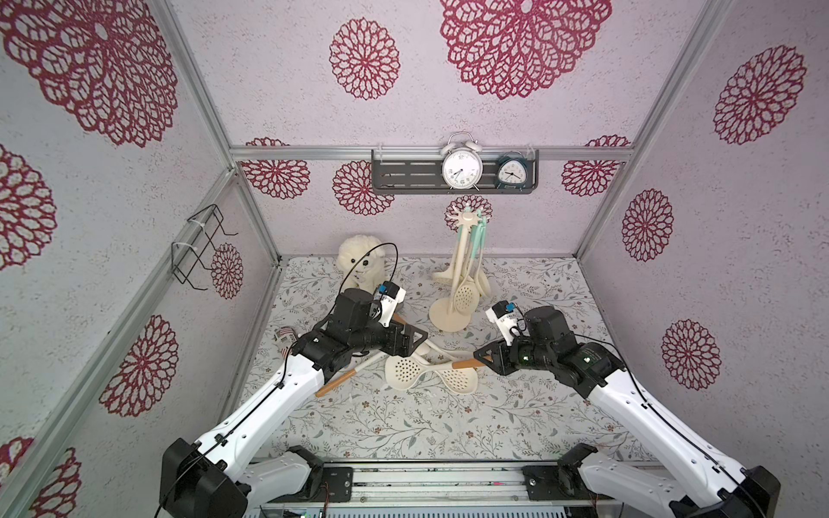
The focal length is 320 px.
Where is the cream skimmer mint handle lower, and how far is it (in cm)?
(484, 283), 101.5 cm
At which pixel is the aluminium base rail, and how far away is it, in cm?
(492, 485), 77.0 cm
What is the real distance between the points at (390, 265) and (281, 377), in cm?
76.7
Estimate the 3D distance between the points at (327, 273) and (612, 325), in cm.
102.0
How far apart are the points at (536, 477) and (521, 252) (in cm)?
79.5
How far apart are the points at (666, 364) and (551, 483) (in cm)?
45.4
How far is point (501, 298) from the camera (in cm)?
111.7
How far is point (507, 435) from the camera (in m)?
0.83
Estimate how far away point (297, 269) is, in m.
1.21
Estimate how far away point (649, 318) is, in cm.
92.5
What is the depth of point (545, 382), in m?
0.92
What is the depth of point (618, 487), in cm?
56.4
